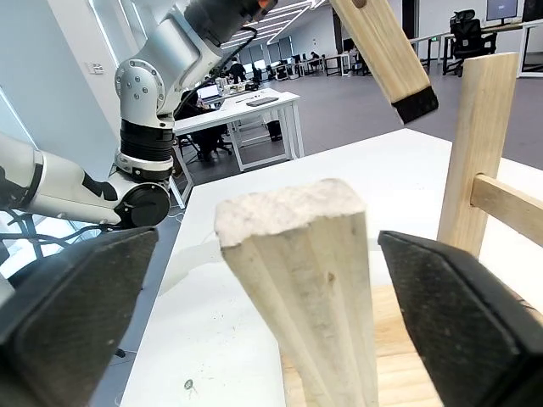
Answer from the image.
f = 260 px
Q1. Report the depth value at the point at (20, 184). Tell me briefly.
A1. It's roughly 251 millimetres from the lens.

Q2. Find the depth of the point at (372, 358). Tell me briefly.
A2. It's 131 millimetres away.

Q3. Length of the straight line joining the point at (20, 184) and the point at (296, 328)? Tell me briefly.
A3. approx 306 millimetres

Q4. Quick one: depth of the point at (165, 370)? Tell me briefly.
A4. I'd estimate 268 millimetres.

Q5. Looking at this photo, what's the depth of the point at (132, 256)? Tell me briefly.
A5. I'd estimate 86 millimetres.

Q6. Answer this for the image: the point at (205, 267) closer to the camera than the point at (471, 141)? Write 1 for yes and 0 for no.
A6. 0

